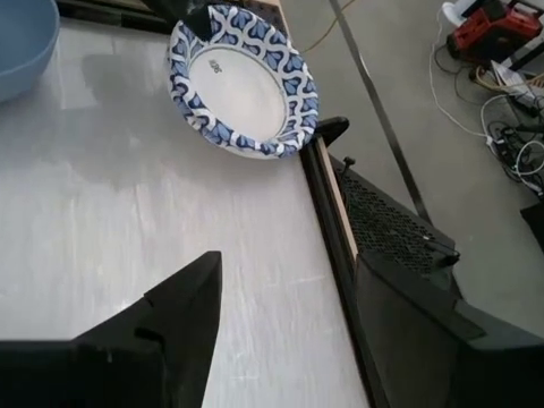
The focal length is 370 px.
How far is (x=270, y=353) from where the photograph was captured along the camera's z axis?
0.344m

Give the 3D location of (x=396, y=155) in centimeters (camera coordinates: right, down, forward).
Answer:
(64.3, -25.0, 194.5)

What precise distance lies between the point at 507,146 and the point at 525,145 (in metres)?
0.111

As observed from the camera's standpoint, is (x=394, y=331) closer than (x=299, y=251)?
Yes

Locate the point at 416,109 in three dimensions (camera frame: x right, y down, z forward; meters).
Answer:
(0.857, -0.564, 2.229)

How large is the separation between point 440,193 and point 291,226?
1.803 metres

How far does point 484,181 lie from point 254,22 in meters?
2.209

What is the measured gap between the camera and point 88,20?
40.0 cm

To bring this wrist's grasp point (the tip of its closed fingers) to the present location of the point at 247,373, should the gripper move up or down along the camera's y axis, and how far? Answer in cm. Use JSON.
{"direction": "down", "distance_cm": 13.3}

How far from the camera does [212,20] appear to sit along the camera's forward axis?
422mm

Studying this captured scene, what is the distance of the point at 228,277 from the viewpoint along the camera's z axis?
35.6cm

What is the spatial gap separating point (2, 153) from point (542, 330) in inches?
92.56

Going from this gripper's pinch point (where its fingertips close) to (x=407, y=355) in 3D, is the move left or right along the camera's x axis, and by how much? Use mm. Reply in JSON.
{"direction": "right", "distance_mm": 23}

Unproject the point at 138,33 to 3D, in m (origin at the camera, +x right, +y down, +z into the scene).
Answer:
(-0.160, -0.204, 0.428)

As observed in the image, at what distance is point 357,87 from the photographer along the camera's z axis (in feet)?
6.677

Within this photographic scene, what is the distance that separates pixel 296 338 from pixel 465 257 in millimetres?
1777

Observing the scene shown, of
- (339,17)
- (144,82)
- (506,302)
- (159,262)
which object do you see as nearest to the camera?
(159,262)

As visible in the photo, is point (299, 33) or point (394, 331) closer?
point (394, 331)

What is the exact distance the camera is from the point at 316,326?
378 mm

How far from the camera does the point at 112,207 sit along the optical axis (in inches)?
12.95

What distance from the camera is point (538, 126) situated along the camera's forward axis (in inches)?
100.02

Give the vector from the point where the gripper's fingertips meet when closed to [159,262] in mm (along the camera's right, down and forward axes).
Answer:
(-108, 34, 219)

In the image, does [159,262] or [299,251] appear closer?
[159,262]

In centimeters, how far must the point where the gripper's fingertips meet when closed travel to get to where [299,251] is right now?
30.1

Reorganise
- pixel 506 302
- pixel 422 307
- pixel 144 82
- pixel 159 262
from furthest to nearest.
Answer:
pixel 506 302 > pixel 144 82 > pixel 159 262 > pixel 422 307

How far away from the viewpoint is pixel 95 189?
0.328m

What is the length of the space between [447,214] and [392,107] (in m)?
0.670
